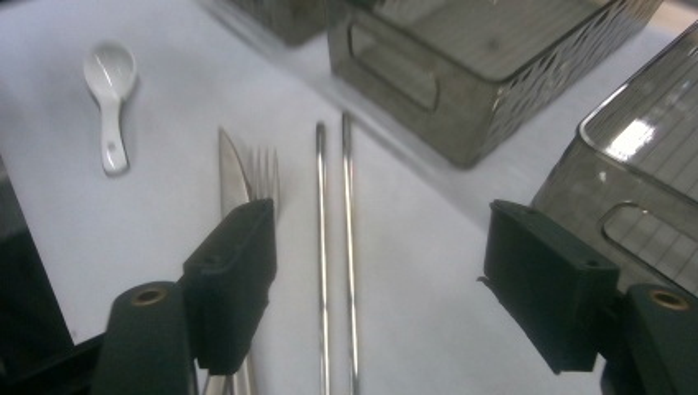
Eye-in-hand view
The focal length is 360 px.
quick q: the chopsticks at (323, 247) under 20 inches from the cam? yes
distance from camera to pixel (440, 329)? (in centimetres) Approximately 19.1 centimetres.
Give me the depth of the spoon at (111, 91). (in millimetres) Maybe 301 millimetres.
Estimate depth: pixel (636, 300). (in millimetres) Roughly 62 millimetres from the viewpoint.
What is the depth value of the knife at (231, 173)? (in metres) That's 0.233 metres.
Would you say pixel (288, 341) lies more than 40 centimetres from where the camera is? no
